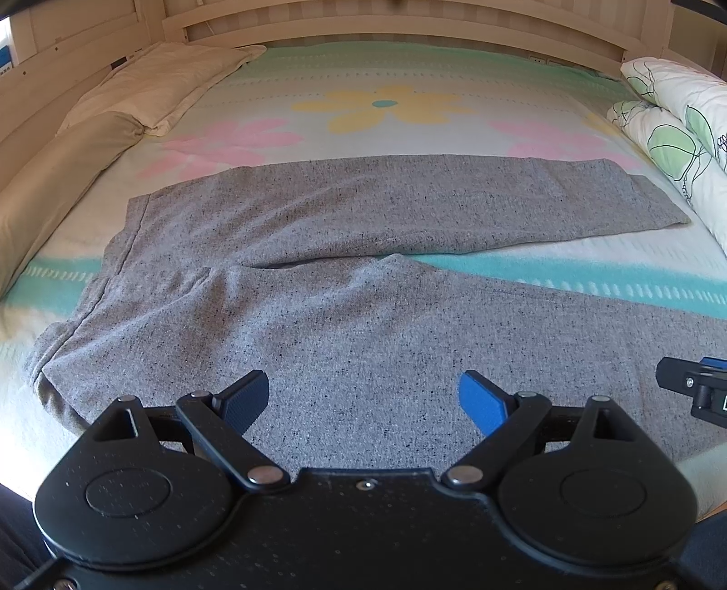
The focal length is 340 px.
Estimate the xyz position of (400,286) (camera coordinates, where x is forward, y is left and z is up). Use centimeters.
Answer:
(28.1, -2.5, 1.2)

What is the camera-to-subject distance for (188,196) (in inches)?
14.74

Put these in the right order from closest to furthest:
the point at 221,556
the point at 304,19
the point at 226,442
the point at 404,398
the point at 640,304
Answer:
the point at 221,556 < the point at 226,442 < the point at 404,398 < the point at 640,304 < the point at 304,19

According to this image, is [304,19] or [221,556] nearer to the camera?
[221,556]

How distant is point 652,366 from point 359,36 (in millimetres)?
1298

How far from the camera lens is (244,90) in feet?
2.360

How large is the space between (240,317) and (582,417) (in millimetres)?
259

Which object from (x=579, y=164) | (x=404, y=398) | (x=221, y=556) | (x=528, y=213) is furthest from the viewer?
(x=579, y=164)

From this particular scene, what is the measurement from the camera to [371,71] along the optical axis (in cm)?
73.2

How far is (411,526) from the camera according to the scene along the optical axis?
0.048 metres

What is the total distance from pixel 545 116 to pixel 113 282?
0.781 m

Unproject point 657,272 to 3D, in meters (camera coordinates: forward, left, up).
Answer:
(0.300, -0.343, 0.035)

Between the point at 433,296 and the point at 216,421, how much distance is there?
22.4cm

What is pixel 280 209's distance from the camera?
353mm

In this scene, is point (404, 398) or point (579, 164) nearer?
point (404, 398)

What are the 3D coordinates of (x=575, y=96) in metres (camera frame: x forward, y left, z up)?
(0.681, -0.558, 0.557)

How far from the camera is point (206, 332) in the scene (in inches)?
10.17

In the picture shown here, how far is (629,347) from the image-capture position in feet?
0.792

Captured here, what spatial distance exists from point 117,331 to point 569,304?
0.408 meters

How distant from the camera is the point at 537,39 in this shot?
2.723 feet

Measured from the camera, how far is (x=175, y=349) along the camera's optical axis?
0.795 ft

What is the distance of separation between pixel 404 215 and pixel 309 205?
10.3 cm

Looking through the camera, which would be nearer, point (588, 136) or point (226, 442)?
point (226, 442)
